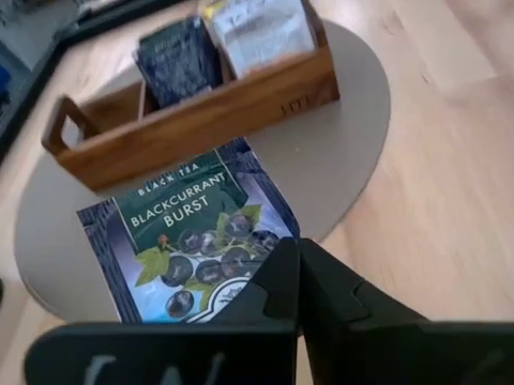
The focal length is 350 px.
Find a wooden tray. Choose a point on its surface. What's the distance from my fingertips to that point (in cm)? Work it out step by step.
Where the fingertips would meet: at (298, 256), depth: about 11.0 cm
Wooden tray: at (138, 138), depth: about 28.2 cm
Ahead = object depth - fingertip depth = 28.2 - 11.0 = 17.2 cm
Right of the fingertips: about -11.4 cm
Down from the fingertips: about -6.6 cm
Distance = sqrt(ahead^2 + right^2 + down^2) = sqrt(17.2^2 + (-11.4)^2 + (-6.6)^2) = 21.7 cm
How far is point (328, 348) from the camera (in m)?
0.070
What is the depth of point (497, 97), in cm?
23.9
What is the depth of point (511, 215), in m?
0.190
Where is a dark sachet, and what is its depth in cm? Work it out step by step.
Position in the image: (176, 54)
Edge pixels: (146, 78), (214, 46)
Span in the image = sqrt((214 - 146)^2 + (78 - 46)^2) = 75 px
Real span: about 6.5 cm
Depth = focal length * real span / span in the image = 350 * 6.5 / 75 = 30.3 cm
